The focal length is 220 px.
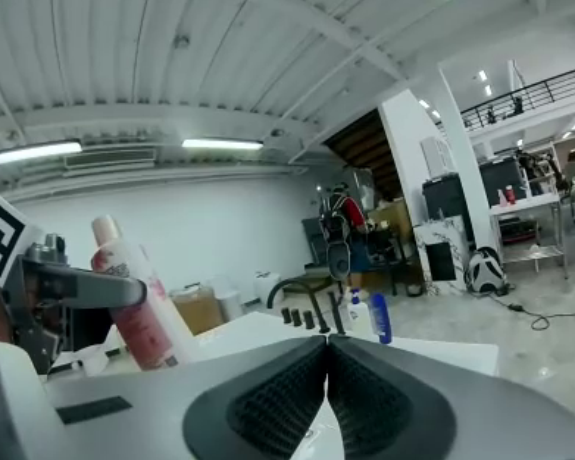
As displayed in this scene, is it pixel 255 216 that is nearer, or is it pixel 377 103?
pixel 377 103

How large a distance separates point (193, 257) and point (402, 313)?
10.906 feet

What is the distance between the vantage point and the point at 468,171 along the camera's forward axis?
1.930 meters

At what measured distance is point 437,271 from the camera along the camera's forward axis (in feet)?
6.604

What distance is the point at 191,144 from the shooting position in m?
2.702

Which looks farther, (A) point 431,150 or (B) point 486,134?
(B) point 486,134

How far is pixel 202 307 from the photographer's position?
3.080m

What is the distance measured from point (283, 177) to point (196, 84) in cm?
296.6

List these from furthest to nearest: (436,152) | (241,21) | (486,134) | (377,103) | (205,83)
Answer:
(486,134) → (436,152) → (377,103) → (205,83) → (241,21)

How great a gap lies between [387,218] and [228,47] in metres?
2.769

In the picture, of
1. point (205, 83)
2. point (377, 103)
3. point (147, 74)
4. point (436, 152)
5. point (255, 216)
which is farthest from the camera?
point (255, 216)

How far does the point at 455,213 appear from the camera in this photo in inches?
92.04

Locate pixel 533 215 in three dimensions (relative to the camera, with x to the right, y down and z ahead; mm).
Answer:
(2306, -119, 1326)

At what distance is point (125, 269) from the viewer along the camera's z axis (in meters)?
0.202

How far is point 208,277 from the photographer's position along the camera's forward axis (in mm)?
3858

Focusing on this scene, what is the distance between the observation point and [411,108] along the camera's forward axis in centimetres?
348.2

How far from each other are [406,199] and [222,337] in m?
2.731

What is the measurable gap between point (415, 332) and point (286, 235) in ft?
11.313

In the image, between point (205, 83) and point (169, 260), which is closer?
point (205, 83)

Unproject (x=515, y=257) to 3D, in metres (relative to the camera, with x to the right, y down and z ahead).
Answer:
(2.278, 0.319, 1.525)

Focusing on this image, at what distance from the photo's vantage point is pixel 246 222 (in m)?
4.358

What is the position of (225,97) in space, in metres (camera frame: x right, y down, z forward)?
(-0.806, -1.601, 2.485)

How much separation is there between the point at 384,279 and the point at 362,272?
1.896 ft
